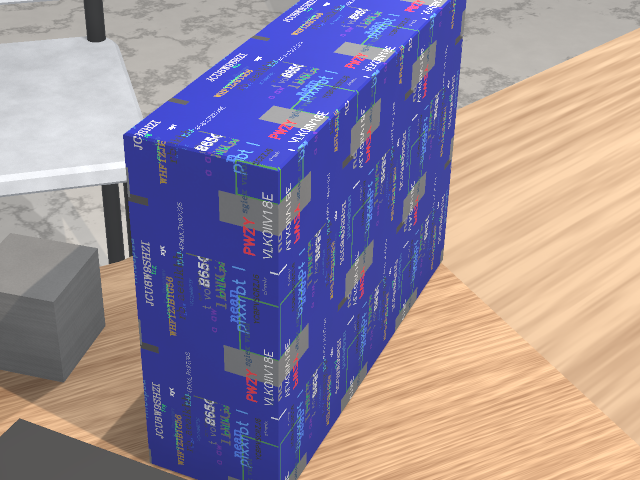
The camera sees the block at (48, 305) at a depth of 0.52 meters.
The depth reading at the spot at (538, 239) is 0.66 meters.
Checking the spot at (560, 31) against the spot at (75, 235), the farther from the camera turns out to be the spot at (560, 31).
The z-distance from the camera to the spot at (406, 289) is 0.58 meters.
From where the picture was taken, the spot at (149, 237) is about 0.43 meters away.
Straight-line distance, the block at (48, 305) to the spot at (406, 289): 0.18 meters.
